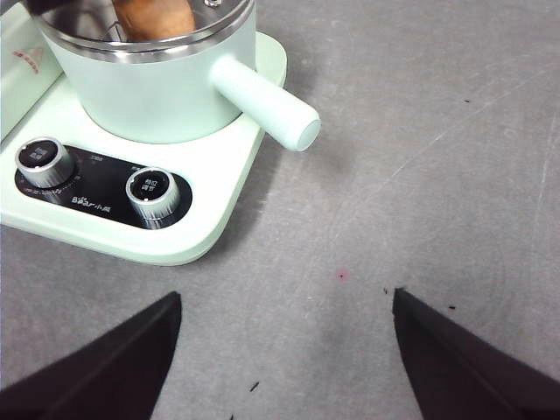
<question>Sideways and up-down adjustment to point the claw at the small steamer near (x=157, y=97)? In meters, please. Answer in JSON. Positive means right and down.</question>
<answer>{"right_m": -0.092, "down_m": -0.045}</answer>
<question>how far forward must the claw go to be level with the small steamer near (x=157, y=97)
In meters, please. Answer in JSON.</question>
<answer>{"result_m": 0.183}</answer>
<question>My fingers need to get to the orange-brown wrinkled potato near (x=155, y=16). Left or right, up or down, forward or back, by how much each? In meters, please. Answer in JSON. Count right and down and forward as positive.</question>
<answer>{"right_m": -0.097, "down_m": -0.099, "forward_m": 0.218}</answer>
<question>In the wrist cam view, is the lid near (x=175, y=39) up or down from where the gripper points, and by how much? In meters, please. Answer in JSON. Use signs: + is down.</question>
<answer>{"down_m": -0.081}</answer>
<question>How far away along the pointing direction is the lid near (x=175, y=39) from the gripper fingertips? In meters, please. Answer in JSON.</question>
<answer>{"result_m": 0.165}</answer>
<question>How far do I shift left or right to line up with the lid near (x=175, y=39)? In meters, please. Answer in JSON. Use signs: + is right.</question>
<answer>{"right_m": -0.070}</answer>
